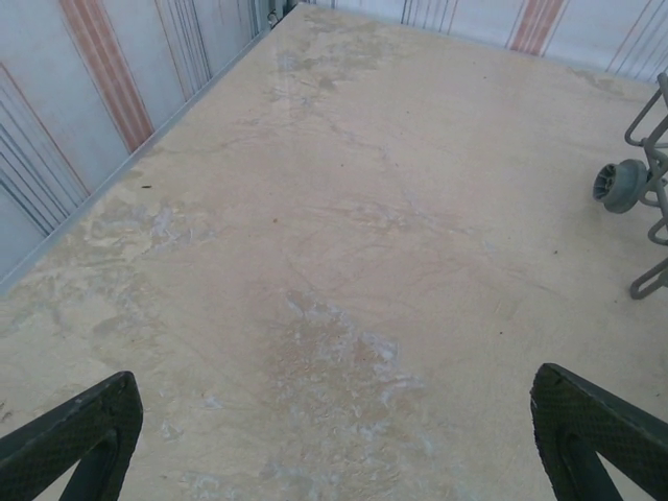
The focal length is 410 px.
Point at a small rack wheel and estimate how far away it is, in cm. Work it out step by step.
Position in the image: (620, 182)
Opposite edges: (607, 209), (630, 159)
Apparent size = √((630 − 607)² + (209 − 159)²) = 55 px
Physical size ≈ 3.4 cm
Depth = focal length × physical size / apparent size = 410 × 3.4 / 55 = 25.3 cm
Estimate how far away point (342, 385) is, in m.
0.21
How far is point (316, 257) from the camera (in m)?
0.26
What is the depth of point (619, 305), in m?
0.24
